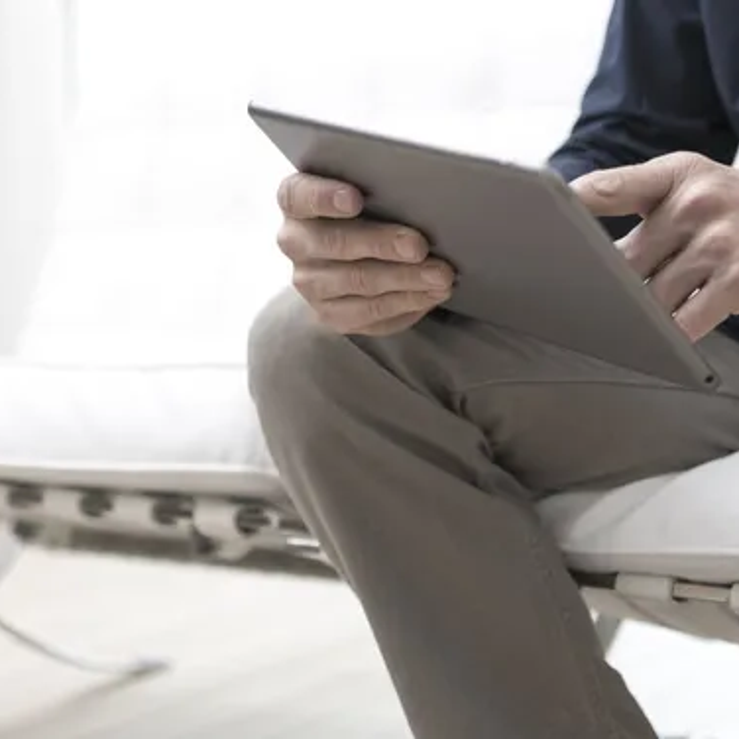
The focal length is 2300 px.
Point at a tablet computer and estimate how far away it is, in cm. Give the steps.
Location: (504, 244)
Endpoints: (252, 103), (716, 378)
Size in pixels = √((716 − 252)² + (378 − 103)²) = 539 px
Physical size ≈ 27.0 cm
Depth = focal length × physical size / size in pixels = 2300 × 27.0 / 539 = 115.2 cm
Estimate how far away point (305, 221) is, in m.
1.223
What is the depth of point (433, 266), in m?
1.197
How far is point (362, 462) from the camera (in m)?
1.265
